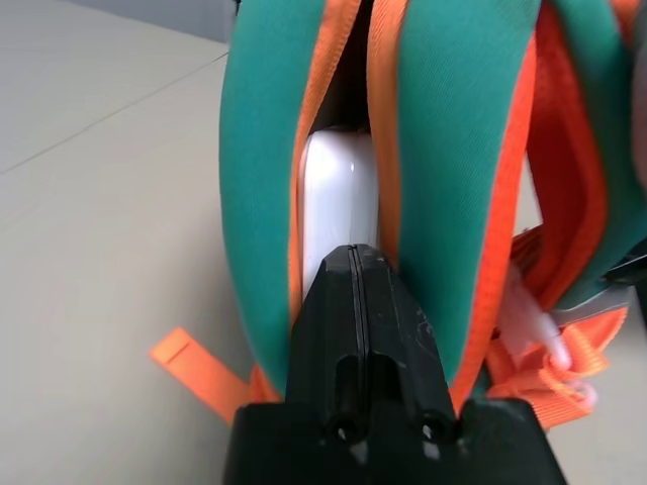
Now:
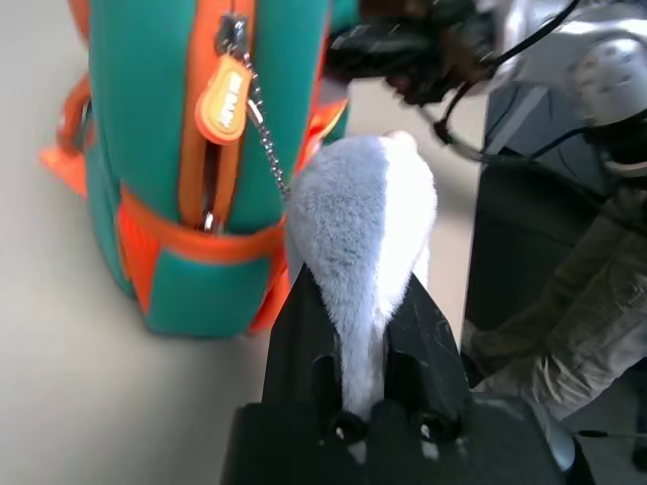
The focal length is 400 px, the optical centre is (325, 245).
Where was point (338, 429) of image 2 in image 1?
on the gripper
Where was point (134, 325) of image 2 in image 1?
out of view
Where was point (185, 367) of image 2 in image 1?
out of view
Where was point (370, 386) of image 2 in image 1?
moved
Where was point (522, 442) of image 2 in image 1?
on the gripper
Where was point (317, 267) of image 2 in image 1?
moved
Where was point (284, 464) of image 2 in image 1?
on the gripper
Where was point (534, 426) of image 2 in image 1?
on the gripper
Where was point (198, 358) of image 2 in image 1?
out of view
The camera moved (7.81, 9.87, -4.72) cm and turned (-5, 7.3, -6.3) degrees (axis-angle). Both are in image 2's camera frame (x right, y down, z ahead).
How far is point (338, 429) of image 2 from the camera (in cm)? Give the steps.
In image 1: it moves with the camera, so can't triangulate
Estimated depth ≈ 6.3 cm
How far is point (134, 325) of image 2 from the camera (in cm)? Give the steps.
In image 1: out of view, so can't triangulate
Estimated depth ≈ 22.6 cm
